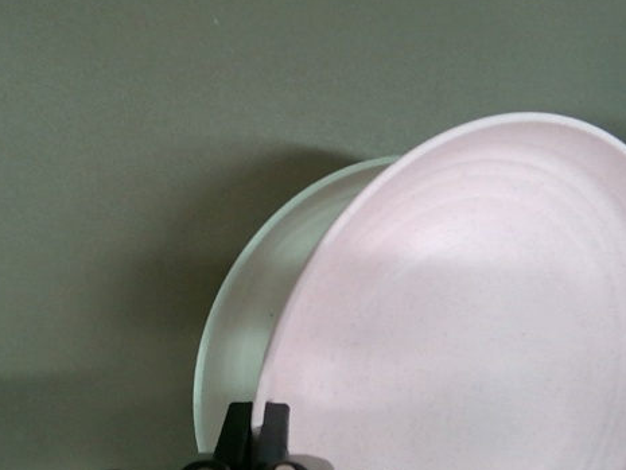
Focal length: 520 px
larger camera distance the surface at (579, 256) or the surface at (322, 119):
The surface at (322, 119).
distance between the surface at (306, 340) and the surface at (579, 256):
10.7 centimetres.
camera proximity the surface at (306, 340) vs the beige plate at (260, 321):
The surface at (306, 340).
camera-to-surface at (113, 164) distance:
20.5 centimetres.
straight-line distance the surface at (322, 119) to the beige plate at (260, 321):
9.5 centimetres.
